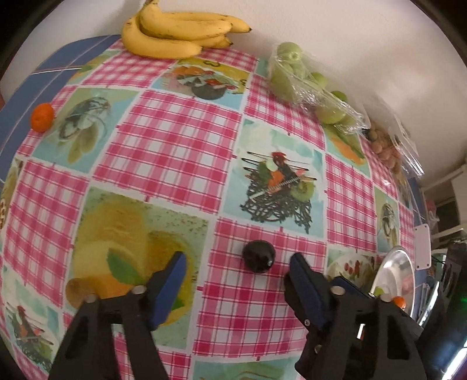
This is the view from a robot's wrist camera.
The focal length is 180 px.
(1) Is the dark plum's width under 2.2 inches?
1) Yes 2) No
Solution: 1) Yes
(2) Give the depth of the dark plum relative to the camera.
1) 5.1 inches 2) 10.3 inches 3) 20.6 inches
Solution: 1) 5.1 inches
